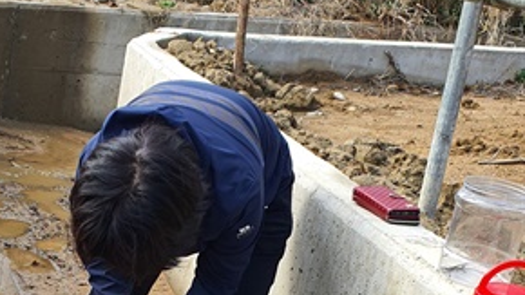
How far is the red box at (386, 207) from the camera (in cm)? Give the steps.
Edges: (355, 186), (419, 223)
True span ≈ 19.7 cm
Apparent span = √((419 − 355)² + (223 − 186)²) = 74 px
Focal length ≈ 1090 px
Distance from the camera = focal length × true span / apparent span = 1090 × 19.7 / 74 = 290.2 cm
